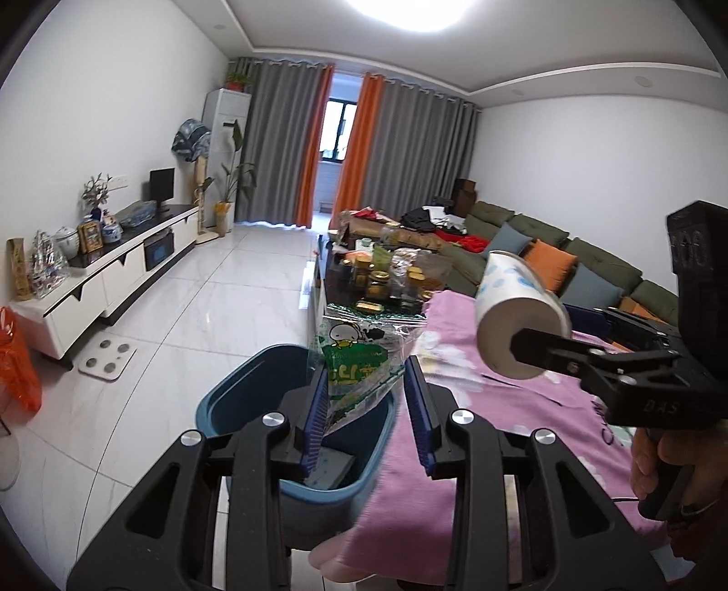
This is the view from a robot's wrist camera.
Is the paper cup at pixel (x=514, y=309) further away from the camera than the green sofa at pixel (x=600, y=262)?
No.
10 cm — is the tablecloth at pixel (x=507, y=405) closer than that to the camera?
No.
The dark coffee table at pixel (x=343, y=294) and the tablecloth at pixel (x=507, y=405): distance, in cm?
98 cm.
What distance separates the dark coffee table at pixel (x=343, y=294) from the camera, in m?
1.21 m.
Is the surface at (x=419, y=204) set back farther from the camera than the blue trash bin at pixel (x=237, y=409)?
Yes.
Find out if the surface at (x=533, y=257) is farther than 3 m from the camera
No.
